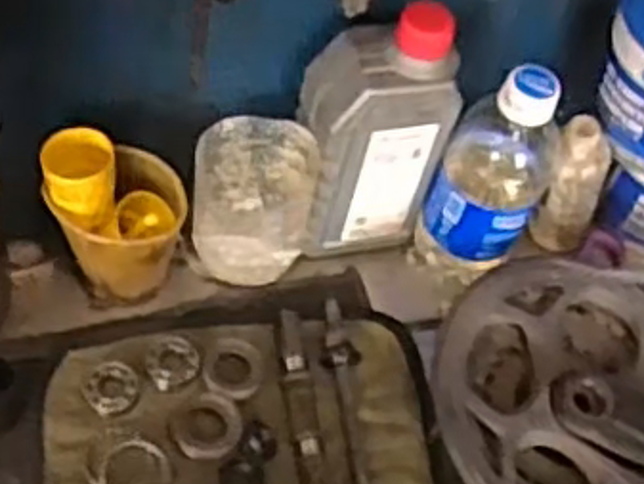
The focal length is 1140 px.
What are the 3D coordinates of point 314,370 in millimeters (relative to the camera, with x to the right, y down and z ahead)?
(-5, 75, 673)

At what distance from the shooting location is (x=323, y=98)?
648 mm

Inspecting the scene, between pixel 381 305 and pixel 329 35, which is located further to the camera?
pixel 381 305

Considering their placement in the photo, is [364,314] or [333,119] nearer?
[333,119]

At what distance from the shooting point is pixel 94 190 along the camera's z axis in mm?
619

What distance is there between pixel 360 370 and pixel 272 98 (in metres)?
0.17

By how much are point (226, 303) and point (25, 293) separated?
0.407 feet

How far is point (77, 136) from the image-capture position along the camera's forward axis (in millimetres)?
620

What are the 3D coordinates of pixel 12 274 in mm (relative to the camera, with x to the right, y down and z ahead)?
(-191, 20, 696)

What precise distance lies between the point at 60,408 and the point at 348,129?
225mm

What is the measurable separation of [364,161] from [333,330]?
10.3cm

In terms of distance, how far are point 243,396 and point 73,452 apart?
0.10 m

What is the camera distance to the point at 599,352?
0.71m

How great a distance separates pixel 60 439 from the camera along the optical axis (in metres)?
0.63

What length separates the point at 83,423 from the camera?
63.4cm

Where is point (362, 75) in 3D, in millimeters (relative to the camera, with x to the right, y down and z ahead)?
(22, -92, 627)

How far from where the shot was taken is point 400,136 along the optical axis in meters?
0.65

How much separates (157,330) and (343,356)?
111 millimetres

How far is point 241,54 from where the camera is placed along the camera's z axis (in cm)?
63.7

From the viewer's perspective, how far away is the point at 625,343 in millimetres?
701
